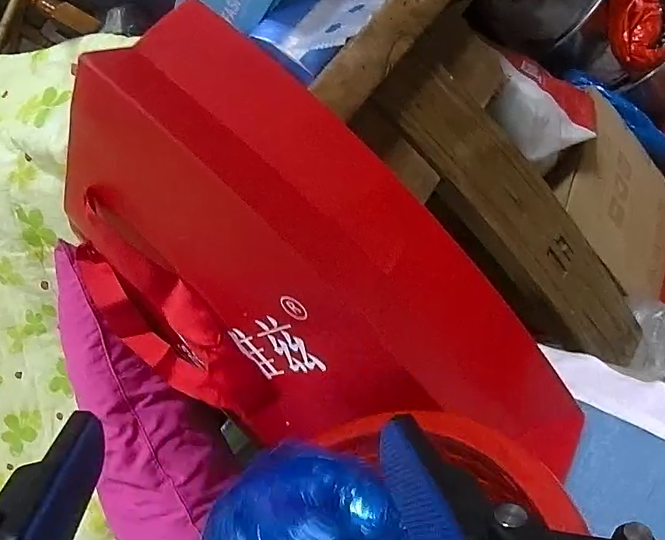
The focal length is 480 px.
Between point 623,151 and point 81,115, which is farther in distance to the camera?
point 623,151

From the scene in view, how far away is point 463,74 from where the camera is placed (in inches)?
18.69

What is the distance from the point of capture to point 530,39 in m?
0.873

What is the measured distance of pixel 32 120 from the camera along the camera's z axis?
1.861 ft

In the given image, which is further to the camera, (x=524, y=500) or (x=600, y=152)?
(x=600, y=152)

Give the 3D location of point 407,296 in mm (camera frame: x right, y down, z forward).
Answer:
(33, 11, 208)

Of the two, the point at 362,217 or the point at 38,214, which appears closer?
the point at 362,217

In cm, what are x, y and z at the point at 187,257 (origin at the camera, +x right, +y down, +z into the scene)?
(-7.1, -0.6, 22.8)

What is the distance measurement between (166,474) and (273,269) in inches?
10.48

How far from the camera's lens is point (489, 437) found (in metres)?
0.167

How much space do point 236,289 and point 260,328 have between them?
2.7cm

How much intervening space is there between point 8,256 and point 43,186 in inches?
8.77

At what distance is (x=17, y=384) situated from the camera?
36.68 inches

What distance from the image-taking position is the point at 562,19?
82.6 centimetres

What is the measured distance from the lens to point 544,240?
1.643ft

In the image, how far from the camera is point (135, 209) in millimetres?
220

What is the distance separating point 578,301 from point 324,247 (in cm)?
45.8

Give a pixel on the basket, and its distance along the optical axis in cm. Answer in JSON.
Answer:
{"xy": [525, 457], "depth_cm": 15.1}
